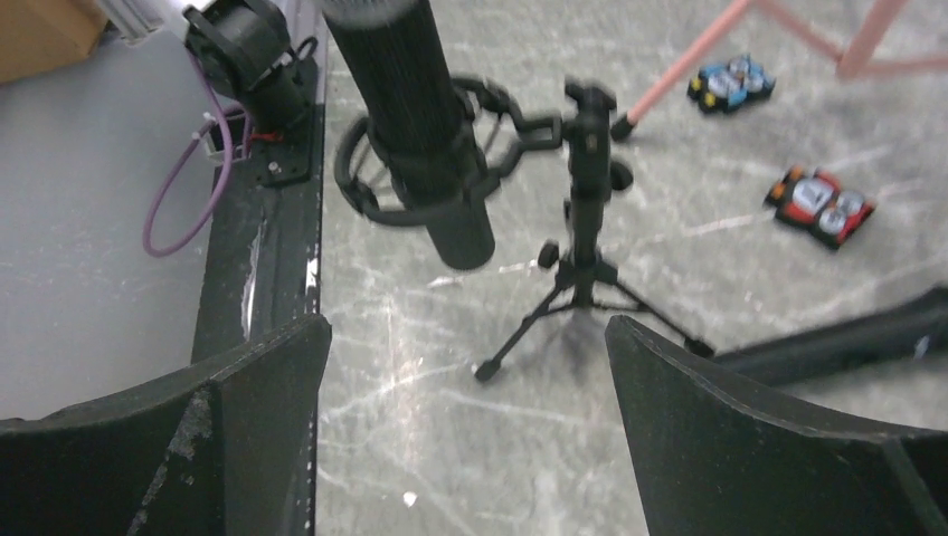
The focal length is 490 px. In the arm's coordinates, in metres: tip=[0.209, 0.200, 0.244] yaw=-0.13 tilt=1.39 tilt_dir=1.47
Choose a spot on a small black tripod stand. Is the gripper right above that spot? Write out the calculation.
Small black tripod stand: pixel (600, 173)
Going straight down, the gripper lands at: (530, 453)
Gap right in the image ≈ 0.055 m
Gap up in the image ≈ 0.101 m
Image right, in the arm's axes = (cos(yaw), sin(yaw)) = (cos(-0.13), sin(-0.13)) = (0.992, -0.130)
Image up, in the arm's axes = (-sin(yaw), cos(yaw)) = (0.130, 0.992)
Move = gap right × image right + gap up × image up = 0.055 × (0.992, -0.130) + 0.101 × (0.130, 0.992) = (0.068, 0.093) m
New position = tip + move = (0.209, 0.200) + (0.068, 0.093) = (0.277, 0.293) m
Length of the move = √(0.068² + 0.093²) = 0.115 m
Lined up (within 0.02 m)? 0.115 ≥ 0.02, so no
